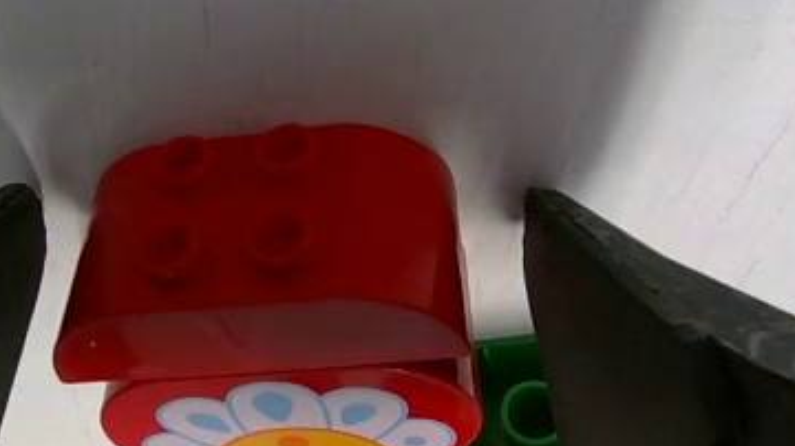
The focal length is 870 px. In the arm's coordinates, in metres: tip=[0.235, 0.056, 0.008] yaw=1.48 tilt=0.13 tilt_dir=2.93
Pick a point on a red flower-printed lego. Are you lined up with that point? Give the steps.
Red flower-printed lego: at (261, 246)
Where the gripper would land: (279, 207)
Error right in the image ≈ -0.002 m
Error up in the image ≈ 0.020 m (as if seen from straight overhead; perspective puts the point's pixel below the landing spot)
Image right, in the arm's axes = (cos(yaw), sin(yaw)) = (cos(1.48), sin(1.48)) = (0.091, 0.996)
Image up, in the arm's axes = (-sin(yaw), cos(yaw)) = (-0.996, 0.091)
Move = error right × image right + error up × image up = -0.002 × (0.091, 0.996) + 0.020 × (-0.996, 0.091) = (-0.020, 0.000) m
Goal = tip + move = (0.235, 0.056) + (-0.020, 0.000) = (0.215, 0.056) m
Length of the move = √((-0.020)² + 0.000²) = 0.02000 m
Lined up (within 0.02 m)? 0.02000 ≥ 0.02, so no
